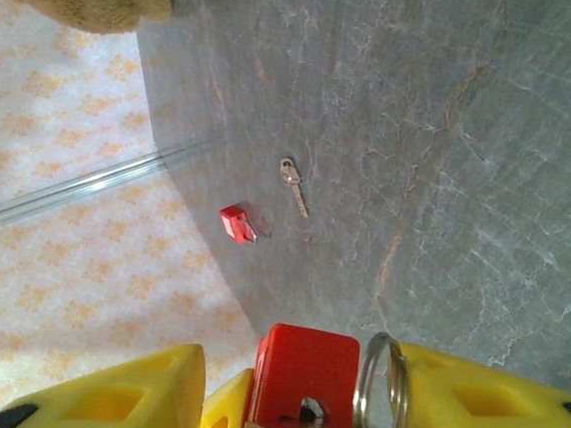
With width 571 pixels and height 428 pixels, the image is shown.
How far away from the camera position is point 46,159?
768 mm

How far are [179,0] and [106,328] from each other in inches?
24.70

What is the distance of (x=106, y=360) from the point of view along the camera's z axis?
0.746 metres

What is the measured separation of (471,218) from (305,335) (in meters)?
0.127

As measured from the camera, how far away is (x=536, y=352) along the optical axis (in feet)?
0.579

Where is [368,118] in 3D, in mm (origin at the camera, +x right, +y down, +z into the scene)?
(46, -53, 215)

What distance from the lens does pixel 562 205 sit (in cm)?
14.0

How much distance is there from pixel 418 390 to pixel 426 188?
5.58 inches

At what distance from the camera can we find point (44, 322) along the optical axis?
0.753 metres

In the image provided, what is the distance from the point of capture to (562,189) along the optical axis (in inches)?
5.40

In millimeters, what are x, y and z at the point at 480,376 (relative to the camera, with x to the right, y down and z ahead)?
(37, 31, 72)

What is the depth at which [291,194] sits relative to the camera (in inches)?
13.60

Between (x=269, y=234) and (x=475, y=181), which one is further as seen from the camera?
(x=269, y=234)

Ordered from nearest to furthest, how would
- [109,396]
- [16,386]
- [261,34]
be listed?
[109,396]
[261,34]
[16,386]

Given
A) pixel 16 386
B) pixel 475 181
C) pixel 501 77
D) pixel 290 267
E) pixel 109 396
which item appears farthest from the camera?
pixel 16 386

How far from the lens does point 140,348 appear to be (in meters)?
0.766

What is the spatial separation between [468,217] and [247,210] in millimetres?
326

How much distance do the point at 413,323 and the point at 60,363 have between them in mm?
721

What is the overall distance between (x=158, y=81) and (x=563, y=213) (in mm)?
606

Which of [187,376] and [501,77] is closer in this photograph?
[187,376]

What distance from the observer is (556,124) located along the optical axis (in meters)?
0.131

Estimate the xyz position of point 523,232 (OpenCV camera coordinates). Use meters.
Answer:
(0.099, 0.008, 0.158)

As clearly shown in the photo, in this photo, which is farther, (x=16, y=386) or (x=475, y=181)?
(x=16, y=386)
